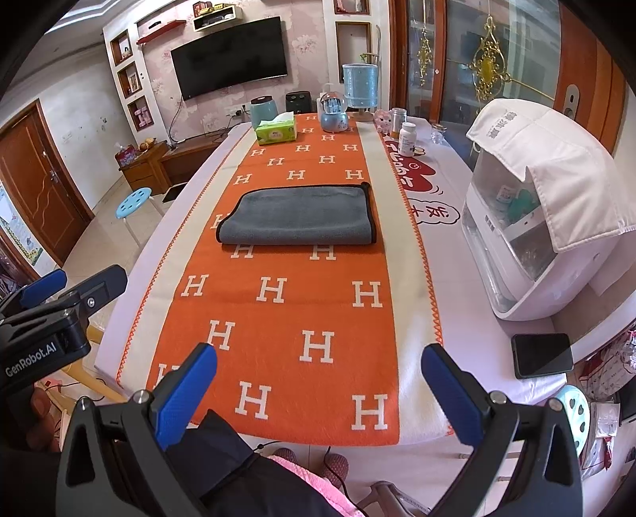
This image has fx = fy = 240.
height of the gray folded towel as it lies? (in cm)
3.1 cm
